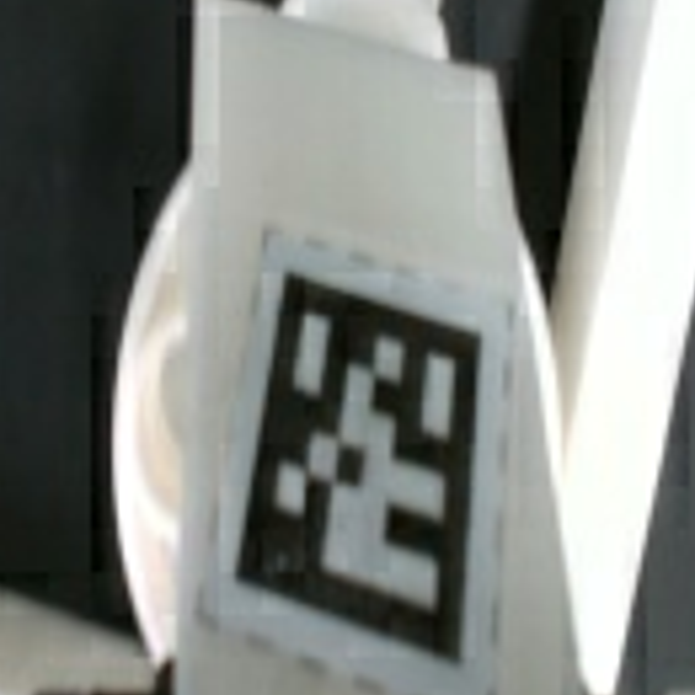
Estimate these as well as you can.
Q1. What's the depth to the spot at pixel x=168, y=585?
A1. Around 196mm.

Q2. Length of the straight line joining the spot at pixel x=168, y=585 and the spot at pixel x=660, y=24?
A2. Around 129mm.

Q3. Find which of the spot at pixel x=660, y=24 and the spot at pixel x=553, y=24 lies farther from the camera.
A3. The spot at pixel x=553, y=24.

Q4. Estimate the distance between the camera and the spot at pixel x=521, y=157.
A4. Around 215mm.

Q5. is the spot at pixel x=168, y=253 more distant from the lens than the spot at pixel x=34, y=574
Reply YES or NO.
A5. NO.

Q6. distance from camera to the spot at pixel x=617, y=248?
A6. Around 188mm.

